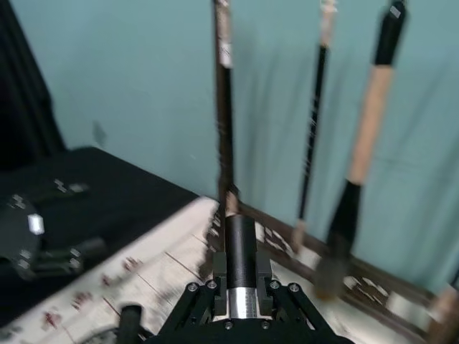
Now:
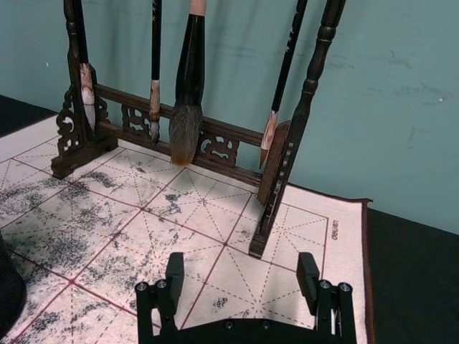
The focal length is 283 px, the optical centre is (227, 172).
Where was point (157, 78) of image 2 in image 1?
[303, 217]
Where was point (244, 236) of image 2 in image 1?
out of view
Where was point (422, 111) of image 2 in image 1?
out of view
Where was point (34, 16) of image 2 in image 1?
[186, 120]
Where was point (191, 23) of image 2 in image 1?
[348, 188]
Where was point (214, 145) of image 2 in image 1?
[364, 288]
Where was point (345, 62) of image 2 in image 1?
out of view
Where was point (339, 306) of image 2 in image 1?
on the gripper
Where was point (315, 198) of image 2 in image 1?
out of view
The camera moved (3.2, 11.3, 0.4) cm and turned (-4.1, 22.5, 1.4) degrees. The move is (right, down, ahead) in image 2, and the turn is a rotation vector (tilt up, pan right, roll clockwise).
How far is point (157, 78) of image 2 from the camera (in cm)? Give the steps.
Match in image 1: (303, 217)
Lens distortion: small
Without the rotation = (303, 217) rotated by (4.1, -22.5, -1.4) degrees = (191, 195)
Disparity in y = 195 - 78 = 117 px
Pixels from centre = 195 - 172 = 23 px
Depth = (focal length × move down - pixels from centre × move ahead) / disparity = (283 × 11.3 - 23 × 0.4) / 117 = (3197.9 - 9.2) / 117 = 3188.7 / 117 = 27.3 cm
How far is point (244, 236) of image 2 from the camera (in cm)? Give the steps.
Match in image 1: out of view, so can't triangulate
Depth ≈ 30.0 cm
